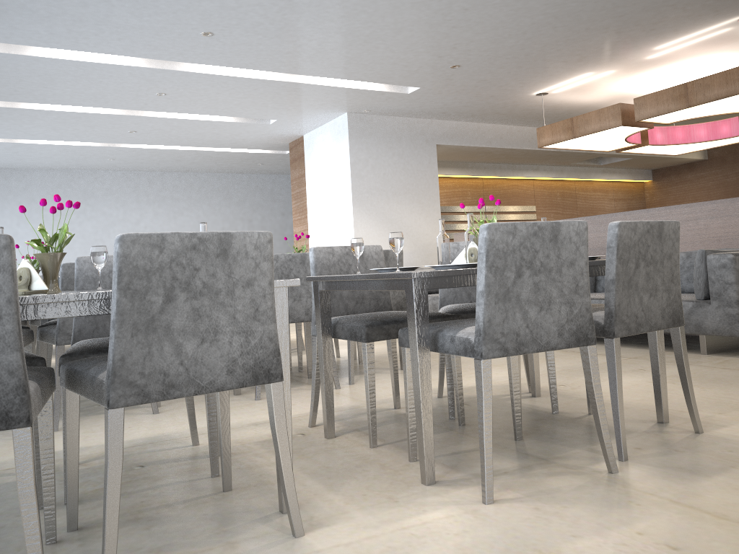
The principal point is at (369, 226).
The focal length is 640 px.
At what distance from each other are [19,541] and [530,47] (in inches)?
202

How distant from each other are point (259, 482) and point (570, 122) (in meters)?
5.68

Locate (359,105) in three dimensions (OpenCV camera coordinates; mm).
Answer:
(-118, -1372, 7225)

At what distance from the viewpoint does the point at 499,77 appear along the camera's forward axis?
21.1ft

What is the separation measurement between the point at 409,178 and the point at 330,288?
551cm

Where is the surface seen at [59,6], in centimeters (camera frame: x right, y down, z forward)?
(-205, -146, 423)

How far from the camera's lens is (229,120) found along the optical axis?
762 cm

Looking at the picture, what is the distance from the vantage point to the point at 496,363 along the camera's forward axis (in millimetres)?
4071

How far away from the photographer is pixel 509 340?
1804 millimetres

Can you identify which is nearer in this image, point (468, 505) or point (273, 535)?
point (273, 535)

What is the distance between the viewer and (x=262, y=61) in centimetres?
555

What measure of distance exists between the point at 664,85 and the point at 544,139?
1477 mm

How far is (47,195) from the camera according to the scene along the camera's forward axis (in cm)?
996

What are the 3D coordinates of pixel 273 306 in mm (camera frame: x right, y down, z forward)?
(-241, 201, 1597)

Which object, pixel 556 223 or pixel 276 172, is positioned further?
pixel 276 172

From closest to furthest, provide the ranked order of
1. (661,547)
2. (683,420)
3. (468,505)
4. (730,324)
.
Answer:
(661,547)
(468,505)
(683,420)
(730,324)

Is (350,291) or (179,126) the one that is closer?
(350,291)

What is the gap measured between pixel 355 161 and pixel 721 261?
4.44m

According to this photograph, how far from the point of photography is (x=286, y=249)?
11830mm

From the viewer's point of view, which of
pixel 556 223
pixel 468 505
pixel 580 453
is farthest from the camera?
pixel 580 453

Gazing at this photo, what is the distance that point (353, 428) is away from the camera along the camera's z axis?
8.59 feet

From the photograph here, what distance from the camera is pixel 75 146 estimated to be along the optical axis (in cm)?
851

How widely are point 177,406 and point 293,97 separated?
4.15m
